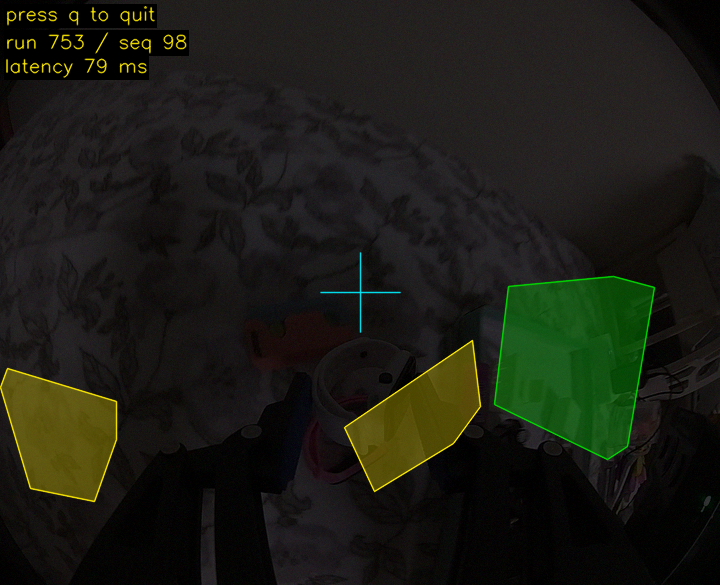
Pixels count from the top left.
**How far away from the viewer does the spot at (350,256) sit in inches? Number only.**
9.0

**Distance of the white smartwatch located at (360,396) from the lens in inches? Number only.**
7.1

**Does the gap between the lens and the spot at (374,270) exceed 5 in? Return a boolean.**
True

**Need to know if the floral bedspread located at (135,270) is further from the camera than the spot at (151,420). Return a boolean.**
True

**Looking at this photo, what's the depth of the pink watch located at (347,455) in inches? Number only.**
6.8

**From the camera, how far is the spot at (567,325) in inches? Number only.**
12.7

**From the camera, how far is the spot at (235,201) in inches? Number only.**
8.1

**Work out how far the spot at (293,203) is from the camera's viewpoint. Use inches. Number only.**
8.9

